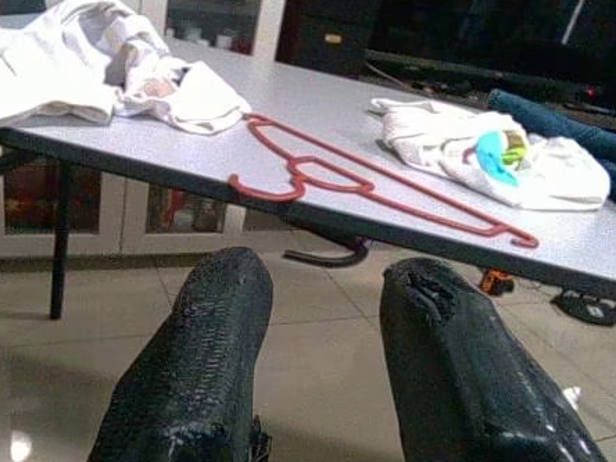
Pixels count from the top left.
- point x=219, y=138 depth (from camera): 0.59 m.
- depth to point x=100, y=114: 0.54 m.
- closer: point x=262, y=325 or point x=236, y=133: Point x=262, y=325.
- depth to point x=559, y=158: 0.65 m.
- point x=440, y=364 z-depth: 0.07 m.
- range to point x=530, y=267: 0.48 m.
